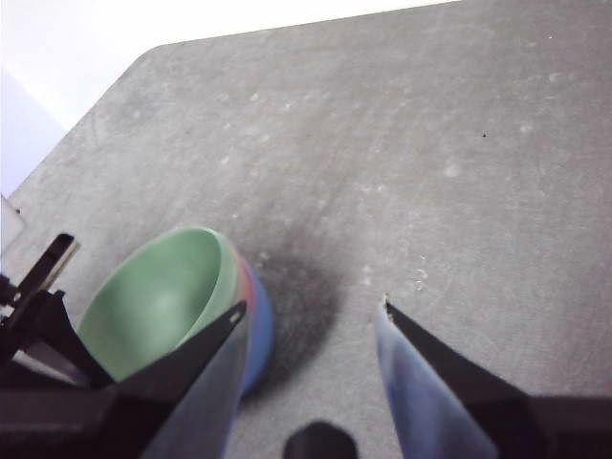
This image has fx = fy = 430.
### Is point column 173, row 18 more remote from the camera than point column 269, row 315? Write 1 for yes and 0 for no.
1

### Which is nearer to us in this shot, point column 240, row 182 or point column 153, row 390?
Point column 153, row 390, I think.

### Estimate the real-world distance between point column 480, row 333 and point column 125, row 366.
I get 28.9 cm.

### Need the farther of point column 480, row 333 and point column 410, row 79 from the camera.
Point column 410, row 79 is further.

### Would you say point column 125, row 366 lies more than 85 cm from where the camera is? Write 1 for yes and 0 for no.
0

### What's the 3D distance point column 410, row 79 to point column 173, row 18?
My estimate is 58.6 cm.

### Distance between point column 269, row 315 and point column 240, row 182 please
Just about 25.8 cm.

